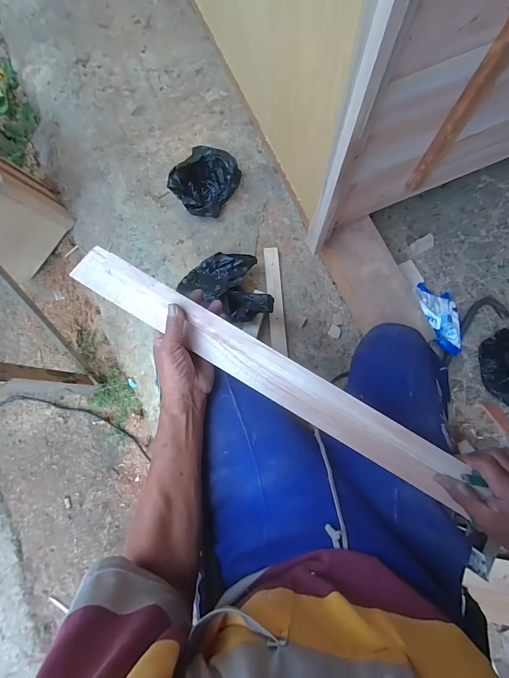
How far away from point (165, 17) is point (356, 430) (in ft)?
4.310

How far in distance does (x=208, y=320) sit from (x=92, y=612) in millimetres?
303

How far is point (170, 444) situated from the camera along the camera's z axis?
1.259 feet

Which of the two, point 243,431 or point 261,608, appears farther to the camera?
point 243,431

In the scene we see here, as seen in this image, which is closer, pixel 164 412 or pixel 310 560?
pixel 310 560

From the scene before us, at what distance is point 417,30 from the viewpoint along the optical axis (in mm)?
340

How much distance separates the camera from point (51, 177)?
932 millimetres

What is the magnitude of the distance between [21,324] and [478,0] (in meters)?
1.108

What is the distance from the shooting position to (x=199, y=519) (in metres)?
0.381

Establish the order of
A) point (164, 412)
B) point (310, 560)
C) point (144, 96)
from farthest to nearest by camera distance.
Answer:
point (144, 96)
point (164, 412)
point (310, 560)

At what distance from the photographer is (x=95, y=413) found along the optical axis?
823mm

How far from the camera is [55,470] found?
2.603 feet

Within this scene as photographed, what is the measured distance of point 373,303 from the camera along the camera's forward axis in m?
0.661

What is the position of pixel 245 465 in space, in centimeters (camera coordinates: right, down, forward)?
(-1.2, 16.7, 41.3)

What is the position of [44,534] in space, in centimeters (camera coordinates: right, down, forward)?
(-51.3, 47.8, 76.1)

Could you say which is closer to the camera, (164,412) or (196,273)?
(164,412)

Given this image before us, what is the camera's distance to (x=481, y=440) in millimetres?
685

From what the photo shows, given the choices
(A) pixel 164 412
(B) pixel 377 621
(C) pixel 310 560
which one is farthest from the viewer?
(A) pixel 164 412

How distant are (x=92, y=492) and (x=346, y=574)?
0.708 meters

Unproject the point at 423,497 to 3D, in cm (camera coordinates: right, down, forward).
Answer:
(22.5, 21.1, 41.4)

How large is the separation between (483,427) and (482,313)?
0.258m

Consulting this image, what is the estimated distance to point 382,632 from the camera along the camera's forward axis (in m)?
0.242

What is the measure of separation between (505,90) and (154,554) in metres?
0.869
